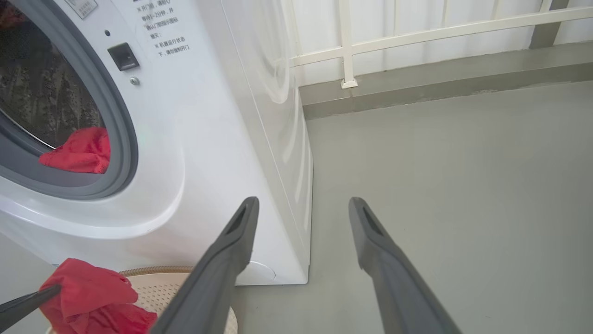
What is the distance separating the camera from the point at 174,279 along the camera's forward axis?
437 mm

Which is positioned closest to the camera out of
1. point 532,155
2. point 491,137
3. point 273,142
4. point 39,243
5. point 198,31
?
point 198,31

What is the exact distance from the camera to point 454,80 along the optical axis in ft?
2.94

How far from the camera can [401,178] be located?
2.169ft

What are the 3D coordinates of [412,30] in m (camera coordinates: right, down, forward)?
(0.511, -0.678, 0.968)

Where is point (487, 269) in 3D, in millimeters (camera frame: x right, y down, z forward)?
(374, 162, 429)

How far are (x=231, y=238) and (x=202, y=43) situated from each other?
0.17 m

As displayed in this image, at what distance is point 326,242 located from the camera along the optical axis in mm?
560

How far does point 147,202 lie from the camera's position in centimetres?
34.9

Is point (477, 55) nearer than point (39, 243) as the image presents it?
No

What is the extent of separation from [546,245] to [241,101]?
630 mm

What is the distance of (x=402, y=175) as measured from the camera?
2.194 feet

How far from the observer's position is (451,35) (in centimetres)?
93.1

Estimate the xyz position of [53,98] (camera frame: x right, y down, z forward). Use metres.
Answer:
(-0.566, -0.207, 0.507)

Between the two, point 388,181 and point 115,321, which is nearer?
point 115,321

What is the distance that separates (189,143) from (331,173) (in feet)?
1.81

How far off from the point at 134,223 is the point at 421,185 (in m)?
0.67

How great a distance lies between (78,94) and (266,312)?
2.312 feet

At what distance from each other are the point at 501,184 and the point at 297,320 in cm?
59.9

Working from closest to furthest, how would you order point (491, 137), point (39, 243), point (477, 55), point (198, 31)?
1. point (198, 31)
2. point (39, 243)
3. point (491, 137)
4. point (477, 55)

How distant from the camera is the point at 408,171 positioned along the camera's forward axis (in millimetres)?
678

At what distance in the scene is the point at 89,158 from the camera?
1.237 ft

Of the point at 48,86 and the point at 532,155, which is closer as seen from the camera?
the point at 48,86
